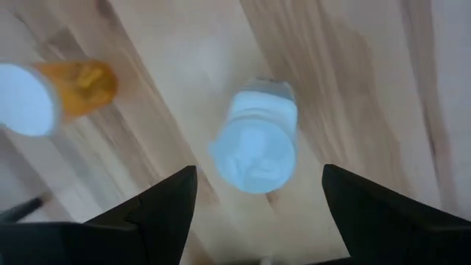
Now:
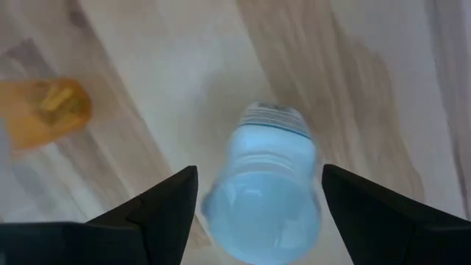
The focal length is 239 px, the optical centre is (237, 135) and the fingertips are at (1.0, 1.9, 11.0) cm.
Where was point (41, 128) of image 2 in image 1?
[78, 102]
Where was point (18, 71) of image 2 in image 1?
[55, 55]
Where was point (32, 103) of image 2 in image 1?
[69, 81]
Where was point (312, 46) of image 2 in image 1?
[301, 27]
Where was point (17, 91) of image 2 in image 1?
[56, 72]
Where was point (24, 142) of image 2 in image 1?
[64, 115]
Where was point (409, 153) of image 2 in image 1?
[386, 116]
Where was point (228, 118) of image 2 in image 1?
[229, 92]
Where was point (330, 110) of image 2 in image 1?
[317, 82]
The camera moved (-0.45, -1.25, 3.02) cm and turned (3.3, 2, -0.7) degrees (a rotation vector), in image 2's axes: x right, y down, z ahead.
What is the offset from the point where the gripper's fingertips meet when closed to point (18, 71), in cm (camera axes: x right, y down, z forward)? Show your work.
Same point in image 1: (55, 55)
Lens distortion: small
Corrected for the turn = (55, 55) rotated by (-3.3, -2, 0.7) degrees = (46, 66)
Parallax in x = 46 − 18 = 28 px
Pixels from centre = 46 − 237 = -191 px
Depth = (focal length × move right − pixels from centre × move ahead) / parallax = (239 × (-0.45) − (-191) × 3.02) / 28 = (-107.55 − (-576.82)) / 28 = 469.27 / 28 = 16.8 cm
Right of the camera ≈ -15.7 cm
Down from the camera ≈ -4.6 cm
From the fingertips = (right, down, depth) − fingertips = (-15.7, -4.6, 16.8) − (1.0, 1.9, 11.0) = (-16.7, -6.5, 5.8) cm
Between the fingers? no
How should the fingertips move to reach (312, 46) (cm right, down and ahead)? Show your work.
Same point in image 1: (301, 27)
Lens distortion: small
Corrected for the turn = (301, 27) rotated by (-3.3, -2, 0.7) degrees = (292, 45)
Parallax in x = 292 − 312 = -20 px
Pixels from centre = 292 − 237 = 55 px
Depth = (focal length × move right − pixels from centre × move ahead) / parallax = (239 × (-0.45) − 55 × 3.02) / (-20) = (-107.55 − 166.1) / (-20) = -273.65 / (-20) = 13.7 cm
Right of the camera = (x − centre x) × depth / focal length = (312 − 237) × 13.7 / 239 = 4.3 cm
Down from the camera = (y − centre y) × depth / focal length = (46 − 135) × 13.7 / 239 = -5.1 cm
From the fingertips = (right, down, depth) − fingertips = (4.3, -5.1, 13.7) − (1.0, 1.9, 11.0) = (3.3, -7.0, 2.7) cm
Between the fingers? no
